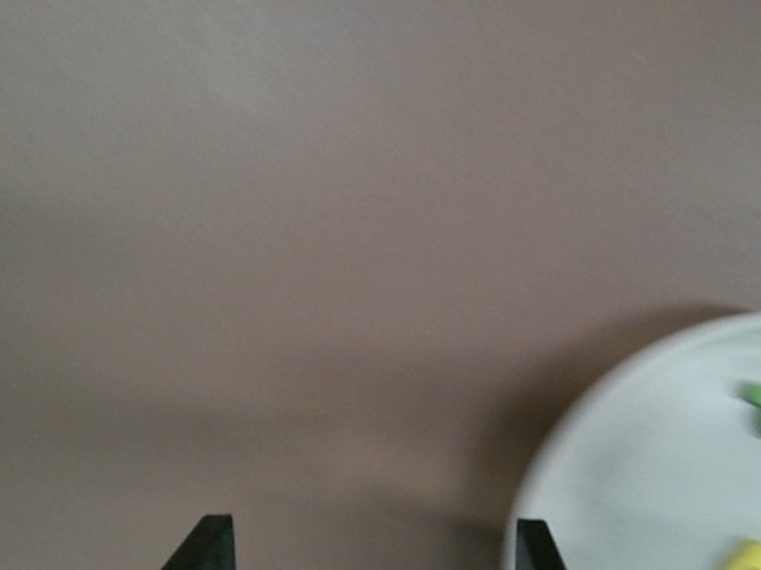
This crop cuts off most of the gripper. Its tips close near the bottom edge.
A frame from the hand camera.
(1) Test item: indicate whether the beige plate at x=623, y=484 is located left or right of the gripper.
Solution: Right
